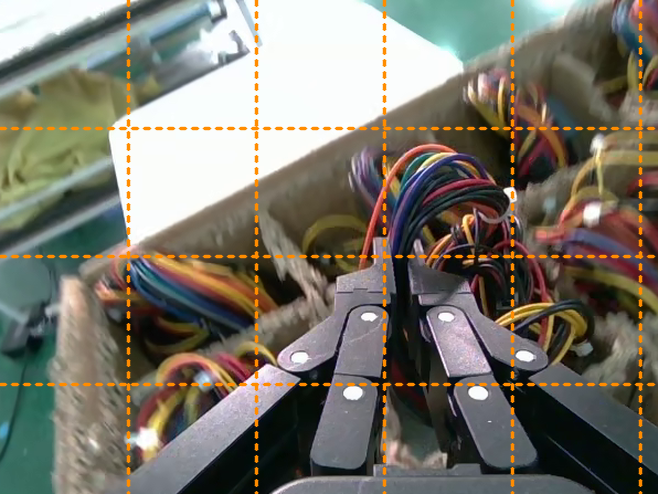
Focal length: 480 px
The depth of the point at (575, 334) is 167 millimetres.
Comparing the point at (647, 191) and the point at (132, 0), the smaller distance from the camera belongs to the point at (647, 191).
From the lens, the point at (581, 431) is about 81 millimetres away.
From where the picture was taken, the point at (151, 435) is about 173 millimetres away.
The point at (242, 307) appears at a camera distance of 232 millimetres.
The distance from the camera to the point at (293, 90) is 865 millimetres.
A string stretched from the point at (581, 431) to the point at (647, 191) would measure 153 millimetres.
